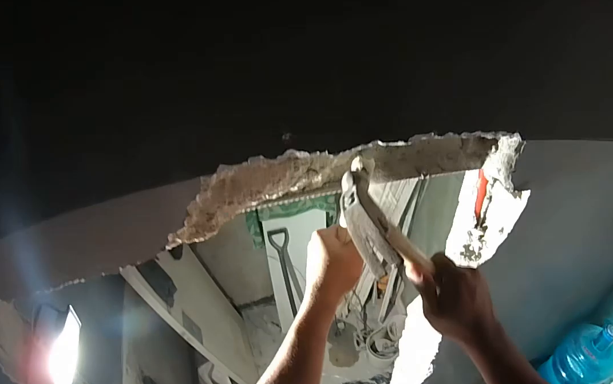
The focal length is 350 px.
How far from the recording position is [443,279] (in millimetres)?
374

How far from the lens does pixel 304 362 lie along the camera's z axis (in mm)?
359

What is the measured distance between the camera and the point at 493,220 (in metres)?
0.596

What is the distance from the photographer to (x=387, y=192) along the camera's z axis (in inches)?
91.67

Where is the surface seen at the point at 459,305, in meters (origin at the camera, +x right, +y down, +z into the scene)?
(0.171, 0.126, 0.354)

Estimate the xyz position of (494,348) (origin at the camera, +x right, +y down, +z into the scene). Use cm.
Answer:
(21.4, 17.8, 33.5)

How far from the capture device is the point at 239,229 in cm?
244.2

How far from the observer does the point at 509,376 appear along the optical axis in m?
0.309

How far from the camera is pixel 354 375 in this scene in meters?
2.421

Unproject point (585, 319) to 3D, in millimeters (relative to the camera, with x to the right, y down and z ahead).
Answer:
(1129, 489, 1031)

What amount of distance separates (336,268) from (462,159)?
27.1 cm

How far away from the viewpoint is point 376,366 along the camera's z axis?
7.992ft

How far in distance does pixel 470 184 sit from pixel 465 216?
2.69 inches

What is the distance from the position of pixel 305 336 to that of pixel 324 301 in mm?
47

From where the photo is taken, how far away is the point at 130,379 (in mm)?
1310
